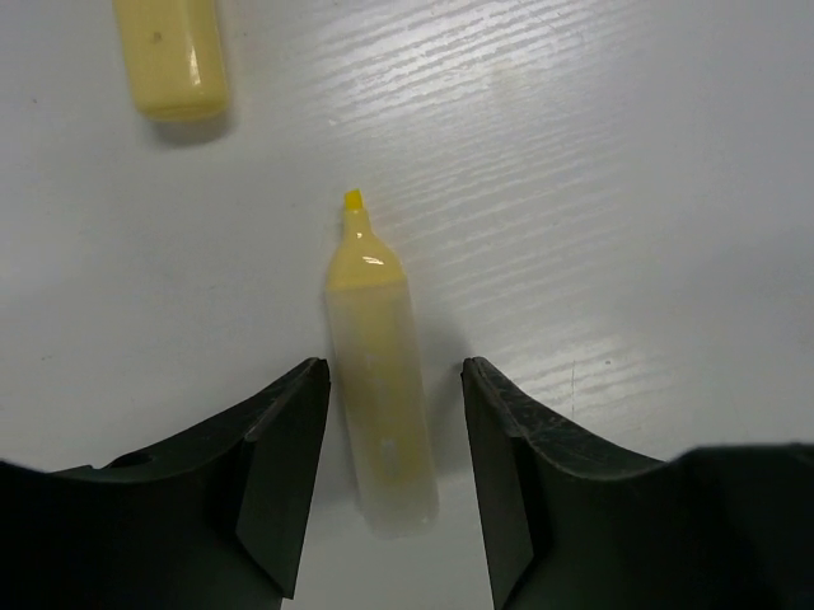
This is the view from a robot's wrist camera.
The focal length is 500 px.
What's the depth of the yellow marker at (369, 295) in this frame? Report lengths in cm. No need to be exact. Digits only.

14

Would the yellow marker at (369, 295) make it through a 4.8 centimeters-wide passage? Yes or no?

yes

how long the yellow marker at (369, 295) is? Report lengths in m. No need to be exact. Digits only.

0.11

